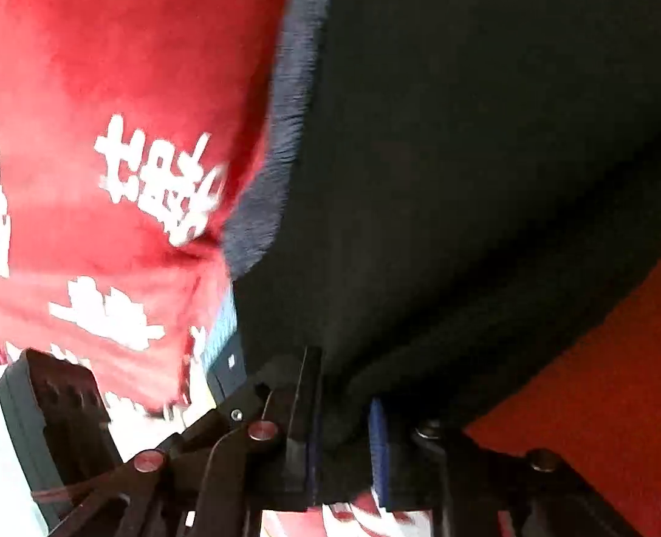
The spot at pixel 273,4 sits 0.200 m from the camera.
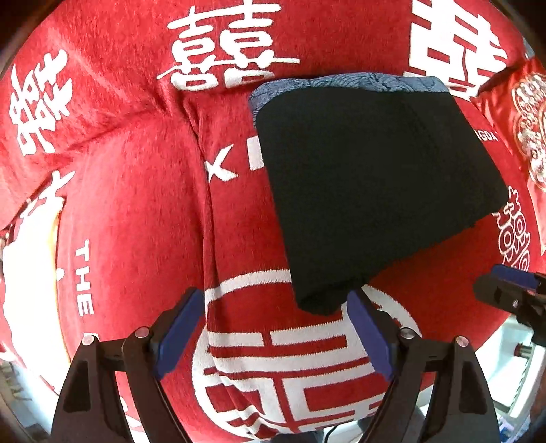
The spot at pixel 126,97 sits 0.187 m from the camera.
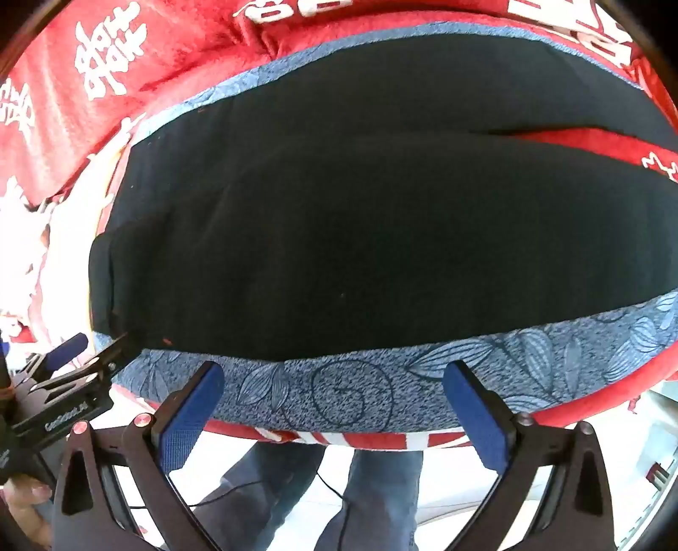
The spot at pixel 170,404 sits 0.072 m from the camera.
